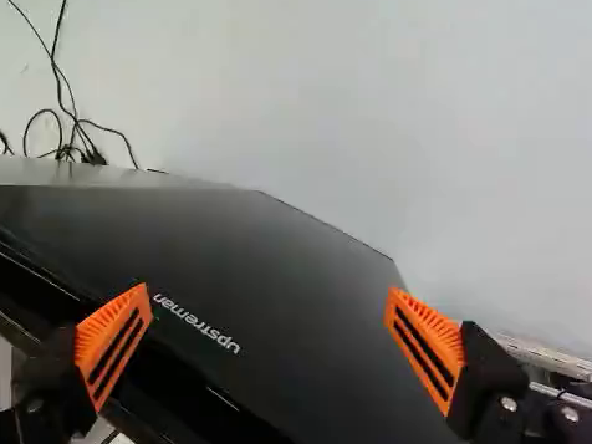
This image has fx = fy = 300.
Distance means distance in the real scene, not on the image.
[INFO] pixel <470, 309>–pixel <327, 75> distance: 76.9 cm.
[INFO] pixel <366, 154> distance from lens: 87.7 cm.
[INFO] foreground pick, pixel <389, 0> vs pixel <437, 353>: Pixel <437, 353>.
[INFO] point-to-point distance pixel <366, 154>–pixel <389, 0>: 40.8 cm.
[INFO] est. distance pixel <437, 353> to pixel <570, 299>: 93.9 cm.
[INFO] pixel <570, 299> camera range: 80.3 cm.
